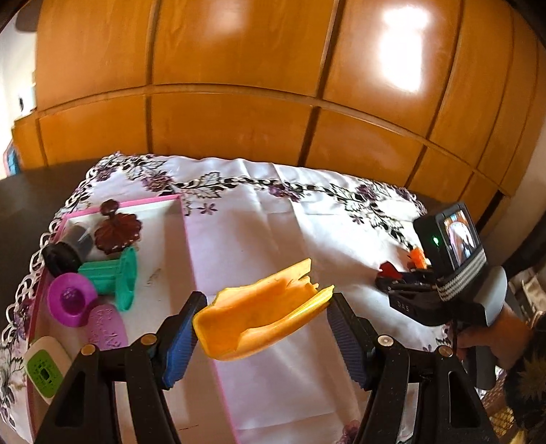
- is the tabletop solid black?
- No, the tabletop is white or very pale.
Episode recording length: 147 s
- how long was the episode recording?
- 147 s
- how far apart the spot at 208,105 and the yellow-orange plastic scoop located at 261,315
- 46.5 cm.
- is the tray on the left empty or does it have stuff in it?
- It has several small objects in it, mostly toward the back and left side.
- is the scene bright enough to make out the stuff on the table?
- Yes, it's well lit and the objects on the table are easy to see.
